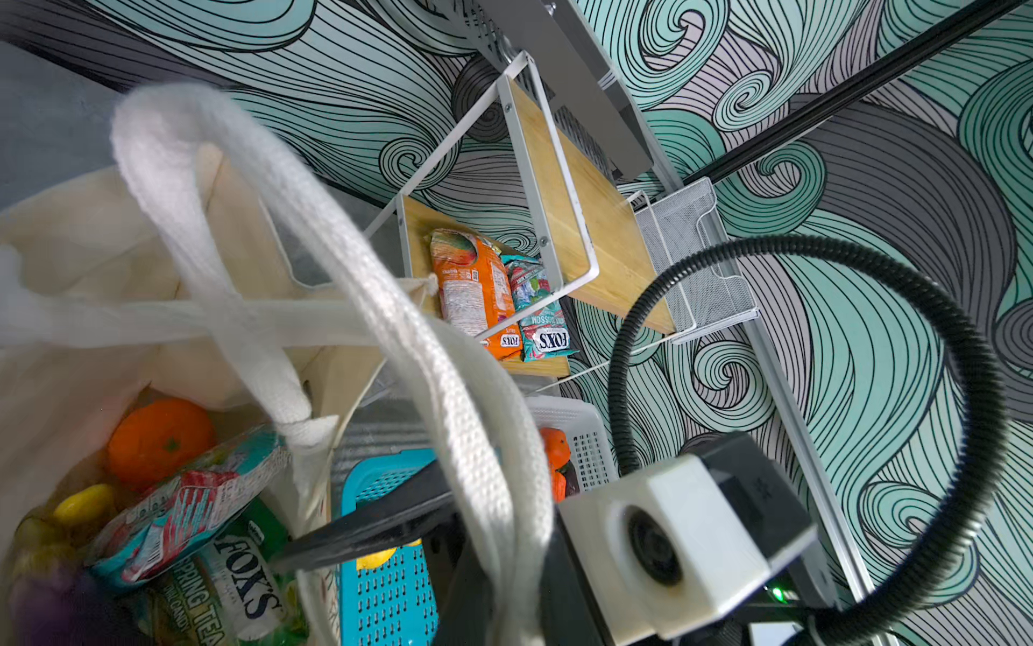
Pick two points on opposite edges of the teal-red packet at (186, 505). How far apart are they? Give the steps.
Real span ≈ 3.8 cm
Endpoints: (169, 480), (210, 538)
Span in pixels = √((210 - 169)² + (538 - 480)²) = 71 px
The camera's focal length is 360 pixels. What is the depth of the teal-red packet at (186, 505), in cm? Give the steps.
Distance = focal length × real span / span in pixels = 360 × 3.8 / 71 = 19.3 cm
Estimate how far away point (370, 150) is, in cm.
56.6
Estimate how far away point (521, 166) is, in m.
0.300
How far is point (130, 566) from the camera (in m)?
0.194
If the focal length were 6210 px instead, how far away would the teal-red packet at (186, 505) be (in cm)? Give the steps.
Distance = focal length × real span / span in pixels = 6210 × 3.8 / 71 = 332.4 cm
